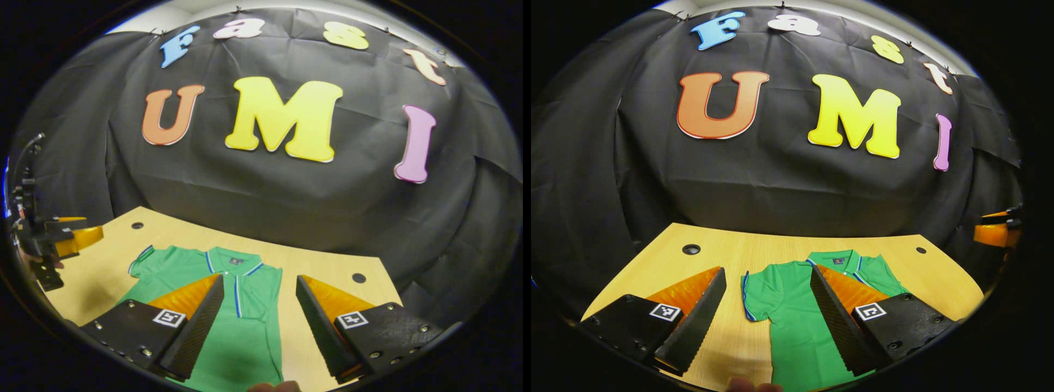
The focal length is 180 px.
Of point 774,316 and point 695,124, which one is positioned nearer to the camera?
point 774,316

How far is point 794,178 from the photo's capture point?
547 millimetres

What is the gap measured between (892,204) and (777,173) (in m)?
0.468

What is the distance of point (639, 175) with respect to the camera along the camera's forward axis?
43.8cm

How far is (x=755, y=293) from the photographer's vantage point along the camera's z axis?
0.307m

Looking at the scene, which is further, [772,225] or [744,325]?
[772,225]

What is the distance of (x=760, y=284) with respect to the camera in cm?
34.0

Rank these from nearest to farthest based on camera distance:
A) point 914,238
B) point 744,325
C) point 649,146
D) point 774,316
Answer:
point 744,325
point 774,316
point 649,146
point 914,238

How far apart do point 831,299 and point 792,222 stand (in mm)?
499

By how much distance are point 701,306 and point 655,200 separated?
0.618 metres

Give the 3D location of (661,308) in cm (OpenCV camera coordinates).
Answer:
(-6.6, 6.8, 5.2)

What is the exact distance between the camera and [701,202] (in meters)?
0.527

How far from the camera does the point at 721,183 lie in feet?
1.705

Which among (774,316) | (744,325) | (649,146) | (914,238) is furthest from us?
(914,238)

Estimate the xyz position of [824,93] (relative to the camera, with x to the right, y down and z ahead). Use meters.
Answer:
(0.120, -0.388, 0.479)

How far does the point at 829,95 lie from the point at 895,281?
65.7 cm

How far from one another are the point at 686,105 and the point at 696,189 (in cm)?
33.7

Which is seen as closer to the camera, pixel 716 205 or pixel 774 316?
pixel 774 316

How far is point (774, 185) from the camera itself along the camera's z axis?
545 mm

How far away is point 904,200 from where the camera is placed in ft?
1.986

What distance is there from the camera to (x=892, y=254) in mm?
510

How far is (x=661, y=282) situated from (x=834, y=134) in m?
0.664

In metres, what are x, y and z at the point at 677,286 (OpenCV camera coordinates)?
(-0.080, 0.074, 0.089)
